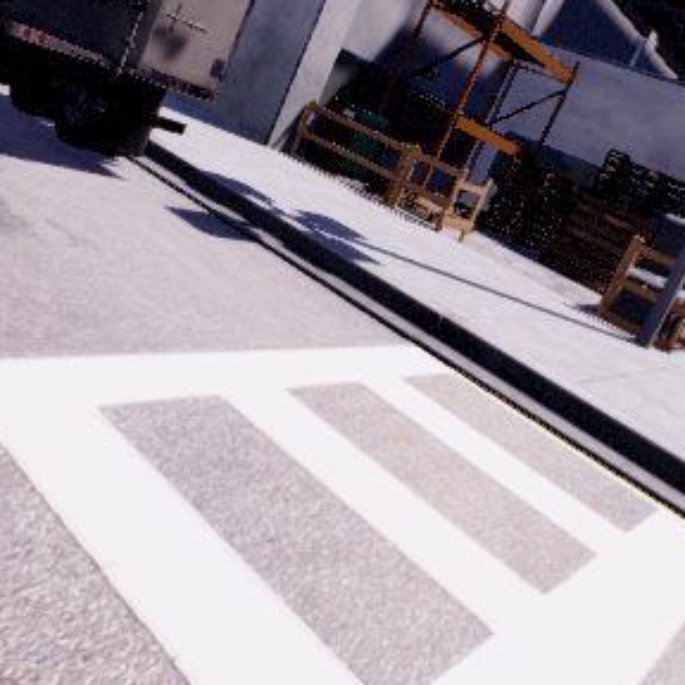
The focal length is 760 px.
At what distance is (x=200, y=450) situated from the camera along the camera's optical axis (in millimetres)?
3784

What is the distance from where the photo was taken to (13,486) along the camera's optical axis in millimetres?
2975

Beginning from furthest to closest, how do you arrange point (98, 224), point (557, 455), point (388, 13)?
point (388, 13)
point (98, 224)
point (557, 455)

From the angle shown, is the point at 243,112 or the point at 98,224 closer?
the point at 98,224

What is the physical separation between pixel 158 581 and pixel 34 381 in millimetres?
1335

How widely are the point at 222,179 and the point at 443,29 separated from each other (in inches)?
406

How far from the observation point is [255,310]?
19.8 feet

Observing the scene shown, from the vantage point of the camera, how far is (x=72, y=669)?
2.39 metres

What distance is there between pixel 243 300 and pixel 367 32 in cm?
1099

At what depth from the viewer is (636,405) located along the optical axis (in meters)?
7.23

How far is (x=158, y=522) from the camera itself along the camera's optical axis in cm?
316

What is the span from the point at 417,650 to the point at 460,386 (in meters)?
3.46

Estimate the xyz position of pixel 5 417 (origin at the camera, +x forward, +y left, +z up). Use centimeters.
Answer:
(334, 144, -30)

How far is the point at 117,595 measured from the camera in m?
2.72

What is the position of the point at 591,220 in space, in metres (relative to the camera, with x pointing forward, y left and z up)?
(16.88, -5.56, 2.83)

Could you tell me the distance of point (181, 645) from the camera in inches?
105

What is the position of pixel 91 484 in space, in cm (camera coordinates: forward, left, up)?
(319, 101, -54)

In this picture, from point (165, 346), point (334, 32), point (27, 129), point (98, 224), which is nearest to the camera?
point (165, 346)

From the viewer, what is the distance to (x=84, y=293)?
4.90 m

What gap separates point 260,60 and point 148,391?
12.2 m

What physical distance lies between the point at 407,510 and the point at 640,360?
6.42 meters

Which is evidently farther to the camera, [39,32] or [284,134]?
[284,134]

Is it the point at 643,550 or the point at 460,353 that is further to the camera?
the point at 460,353
